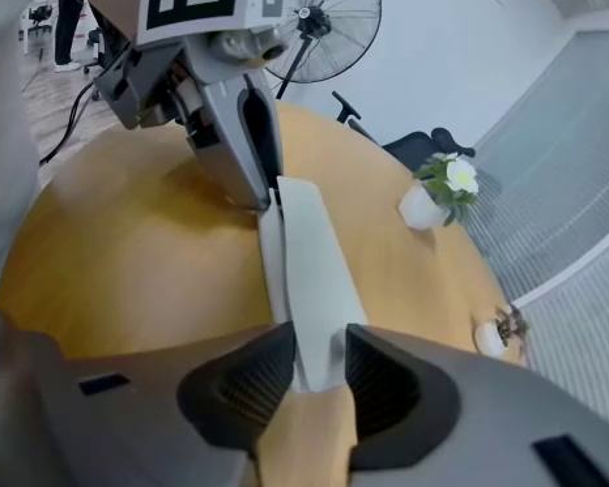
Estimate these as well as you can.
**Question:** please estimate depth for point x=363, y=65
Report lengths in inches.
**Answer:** ~41.0in

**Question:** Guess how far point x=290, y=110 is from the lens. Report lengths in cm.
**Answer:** ~39.7cm

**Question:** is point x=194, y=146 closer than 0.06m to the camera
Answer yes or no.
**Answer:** no

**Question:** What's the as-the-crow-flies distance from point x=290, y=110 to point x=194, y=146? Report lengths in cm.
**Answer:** ~37.9cm

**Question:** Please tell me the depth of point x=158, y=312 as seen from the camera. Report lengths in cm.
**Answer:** ~10.4cm

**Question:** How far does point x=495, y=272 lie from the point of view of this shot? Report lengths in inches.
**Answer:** ~23.1in

